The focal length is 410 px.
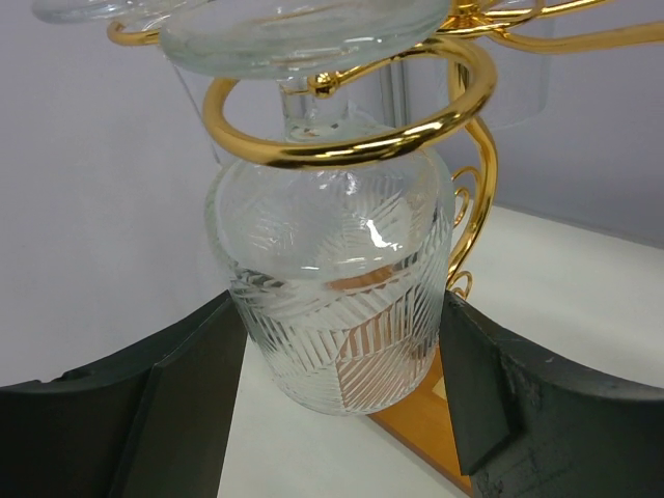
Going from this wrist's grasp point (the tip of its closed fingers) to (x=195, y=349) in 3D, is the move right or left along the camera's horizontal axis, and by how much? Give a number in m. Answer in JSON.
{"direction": "left", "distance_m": 0.035}

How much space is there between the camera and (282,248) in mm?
103

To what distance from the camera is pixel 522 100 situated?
20.25 inches

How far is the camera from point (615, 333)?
0.39m

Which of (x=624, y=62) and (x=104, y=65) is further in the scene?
(x=624, y=62)

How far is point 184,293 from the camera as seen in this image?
43.2 cm

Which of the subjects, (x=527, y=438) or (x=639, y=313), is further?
(x=639, y=313)

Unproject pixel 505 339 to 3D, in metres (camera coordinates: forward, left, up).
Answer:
(0.095, -0.040, -0.021)

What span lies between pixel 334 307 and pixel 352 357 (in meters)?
0.02

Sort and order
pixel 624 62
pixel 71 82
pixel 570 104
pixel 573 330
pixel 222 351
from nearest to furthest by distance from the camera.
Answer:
pixel 222 351
pixel 71 82
pixel 573 330
pixel 624 62
pixel 570 104

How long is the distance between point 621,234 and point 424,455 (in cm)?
36.9

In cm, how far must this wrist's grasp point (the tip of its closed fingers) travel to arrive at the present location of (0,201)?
27.6

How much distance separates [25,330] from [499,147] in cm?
58.1

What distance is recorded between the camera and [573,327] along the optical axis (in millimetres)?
397

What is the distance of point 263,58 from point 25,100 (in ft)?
0.94

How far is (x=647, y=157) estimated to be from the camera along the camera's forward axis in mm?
465

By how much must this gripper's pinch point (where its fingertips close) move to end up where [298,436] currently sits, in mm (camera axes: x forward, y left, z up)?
(215, 36, -149)

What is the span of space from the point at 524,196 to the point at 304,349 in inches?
22.11

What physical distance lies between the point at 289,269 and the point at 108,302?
33.6 centimetres

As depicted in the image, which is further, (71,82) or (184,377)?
(71,82)

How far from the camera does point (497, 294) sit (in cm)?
44.2

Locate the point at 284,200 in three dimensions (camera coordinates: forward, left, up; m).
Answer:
(0.109, 0.014, 0.013)

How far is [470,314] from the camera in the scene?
11.4 cm

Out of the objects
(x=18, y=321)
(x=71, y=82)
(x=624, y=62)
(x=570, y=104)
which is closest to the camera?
(x=71, y=82)

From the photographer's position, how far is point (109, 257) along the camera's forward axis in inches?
14.05

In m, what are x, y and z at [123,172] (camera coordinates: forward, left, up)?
(0.344, 0.183, 0.066)

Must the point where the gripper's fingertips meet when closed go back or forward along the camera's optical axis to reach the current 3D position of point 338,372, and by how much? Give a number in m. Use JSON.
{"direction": "back", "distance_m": 0.028}
